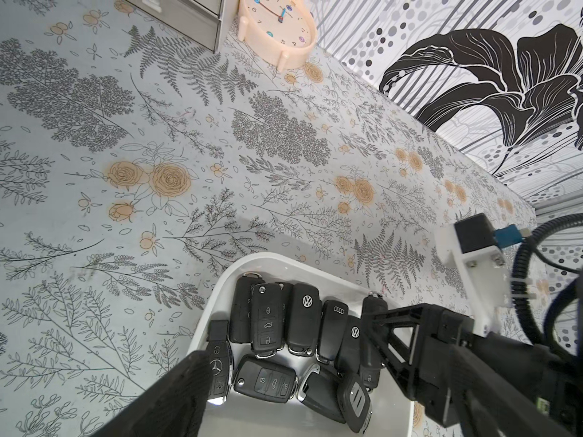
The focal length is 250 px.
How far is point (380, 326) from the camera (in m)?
0.252
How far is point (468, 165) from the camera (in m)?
0.623
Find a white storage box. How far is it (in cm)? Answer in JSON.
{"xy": [246, 416], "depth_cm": 25.6}
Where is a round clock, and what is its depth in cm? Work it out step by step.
Position in the image: (277, 29)
Edge pixels: (237, 35), (317, 35)
Size in pixels = 317 - 237 = 80 px
True size ≈ 13.3 cm
Distance = focal length × true size / size in pixels = 250 × 13.3 / 80 = 41.6 cm
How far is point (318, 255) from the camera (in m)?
0.349
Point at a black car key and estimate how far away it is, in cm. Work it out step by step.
Position in the image: (265, 380)
Edge pixels: (236, 371), (295, 390)
Size in pixels = √((295 - 236)² + (390 - 371)²) = 62 px
True size ≈ 6.8 cm
Distance = focal length × true size / size in pixels = 250 × 6.8 / 62 = 27.4 cm
